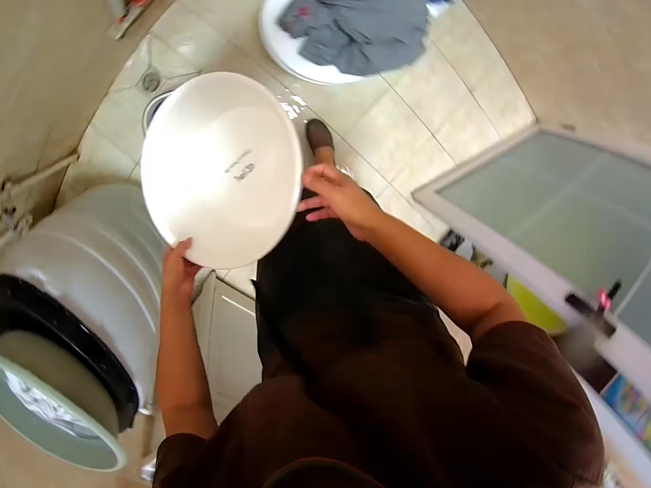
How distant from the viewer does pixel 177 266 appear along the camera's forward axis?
1.633 ft

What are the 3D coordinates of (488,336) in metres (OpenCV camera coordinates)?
(0.165, 0.100, 0.268)

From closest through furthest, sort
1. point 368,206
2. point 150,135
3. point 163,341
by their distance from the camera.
point 368,206, point 163,341, point 150,135

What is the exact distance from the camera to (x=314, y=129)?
109.8cm

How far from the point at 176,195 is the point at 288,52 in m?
0.430

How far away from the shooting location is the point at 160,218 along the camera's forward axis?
54.1 cm

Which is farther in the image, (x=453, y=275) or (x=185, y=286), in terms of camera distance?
(x=185, y=286)

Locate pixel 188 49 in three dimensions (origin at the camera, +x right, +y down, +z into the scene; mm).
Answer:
(-517, -695, 850)

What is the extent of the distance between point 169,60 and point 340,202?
0.973 m

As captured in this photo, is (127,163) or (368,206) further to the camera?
(127,163)

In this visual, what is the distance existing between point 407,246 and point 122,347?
622 mm

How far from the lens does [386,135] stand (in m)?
1.182

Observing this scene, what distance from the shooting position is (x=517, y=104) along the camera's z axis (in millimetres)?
1196

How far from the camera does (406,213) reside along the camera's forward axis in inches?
53.60

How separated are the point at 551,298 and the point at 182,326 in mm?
826

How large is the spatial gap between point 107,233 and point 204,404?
688mm

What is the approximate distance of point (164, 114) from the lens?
1.552 feet

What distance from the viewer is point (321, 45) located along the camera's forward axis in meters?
0.594

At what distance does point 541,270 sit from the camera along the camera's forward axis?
2.109ft

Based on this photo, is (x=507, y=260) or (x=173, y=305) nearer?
(x=173, y=305)

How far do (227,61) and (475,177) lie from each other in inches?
42.28

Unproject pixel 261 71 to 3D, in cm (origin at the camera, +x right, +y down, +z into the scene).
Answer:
(-24.2, -62.2, 95.4)

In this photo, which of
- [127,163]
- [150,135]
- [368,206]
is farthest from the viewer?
[127,163]
